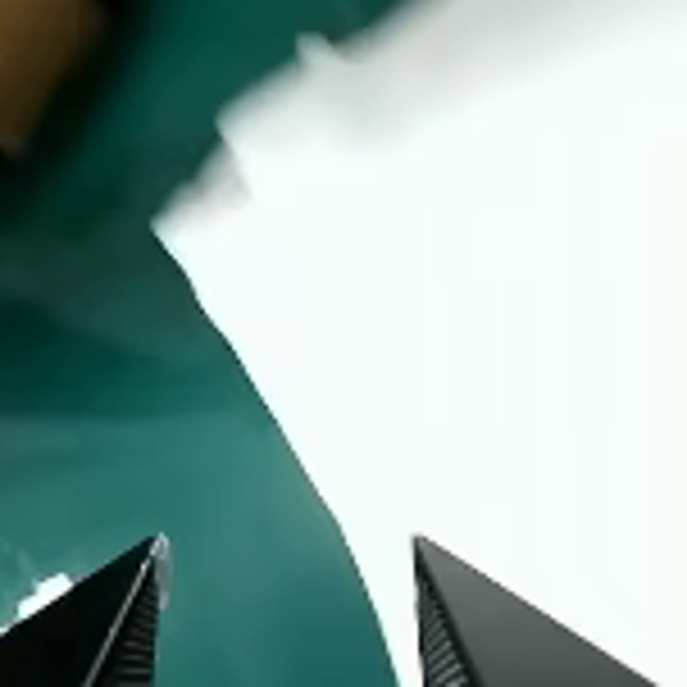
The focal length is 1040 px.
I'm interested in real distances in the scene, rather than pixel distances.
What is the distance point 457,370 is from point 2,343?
20.4 cm

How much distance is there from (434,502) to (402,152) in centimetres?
11.3

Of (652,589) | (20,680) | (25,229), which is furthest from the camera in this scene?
(25,229)

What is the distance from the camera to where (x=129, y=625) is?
0.453 feet

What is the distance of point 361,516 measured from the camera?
0.329 m

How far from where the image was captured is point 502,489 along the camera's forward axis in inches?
12.13

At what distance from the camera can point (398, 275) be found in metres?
0.337

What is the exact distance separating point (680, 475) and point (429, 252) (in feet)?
0.329

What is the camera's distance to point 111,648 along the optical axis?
0.422ft

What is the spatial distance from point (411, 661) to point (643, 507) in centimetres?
8.3

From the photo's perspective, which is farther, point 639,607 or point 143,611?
point 639,607

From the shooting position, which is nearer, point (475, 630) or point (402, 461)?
point (475, 630)

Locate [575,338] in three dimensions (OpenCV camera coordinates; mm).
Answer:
(65, -1, 306)

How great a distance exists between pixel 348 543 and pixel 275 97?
15.8 centimetres

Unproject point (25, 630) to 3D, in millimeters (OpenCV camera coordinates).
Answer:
(-40, 36, 125)

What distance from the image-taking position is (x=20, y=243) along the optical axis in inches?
16.80

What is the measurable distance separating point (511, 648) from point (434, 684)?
0.097 ft

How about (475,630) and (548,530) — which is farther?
(548,530)

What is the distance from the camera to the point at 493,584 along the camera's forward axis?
14.5cm

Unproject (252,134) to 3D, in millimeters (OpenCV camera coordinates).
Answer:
(-33, -74, 375)

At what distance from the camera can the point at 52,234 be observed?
418mm

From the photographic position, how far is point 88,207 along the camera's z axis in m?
0.410

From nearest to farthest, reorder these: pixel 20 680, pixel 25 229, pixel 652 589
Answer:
pixel 20 680
pixel 652 589
pixel 25 229
